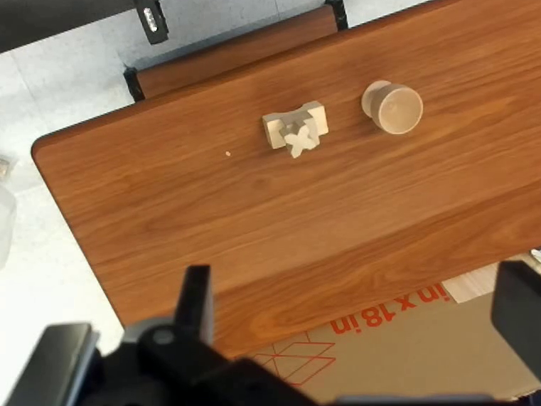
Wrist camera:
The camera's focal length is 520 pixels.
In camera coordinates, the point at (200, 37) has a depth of 1.228 m.
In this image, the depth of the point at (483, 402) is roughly 0.096 m.
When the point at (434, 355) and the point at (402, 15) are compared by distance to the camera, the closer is the point at (402, 15).
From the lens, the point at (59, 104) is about 1.226 m away.
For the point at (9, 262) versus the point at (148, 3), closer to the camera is the point at (148, 3).
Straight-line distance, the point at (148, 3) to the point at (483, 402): 0.573 m.
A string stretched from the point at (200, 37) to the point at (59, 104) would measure 0.365 m.
